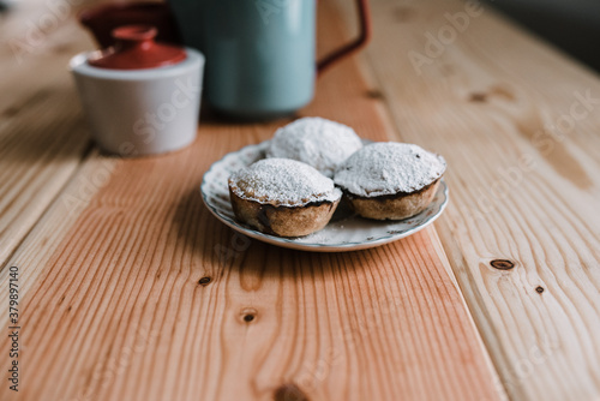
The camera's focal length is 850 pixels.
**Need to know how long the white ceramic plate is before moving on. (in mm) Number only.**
149

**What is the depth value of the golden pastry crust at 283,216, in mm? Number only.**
527

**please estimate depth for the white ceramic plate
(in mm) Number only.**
543

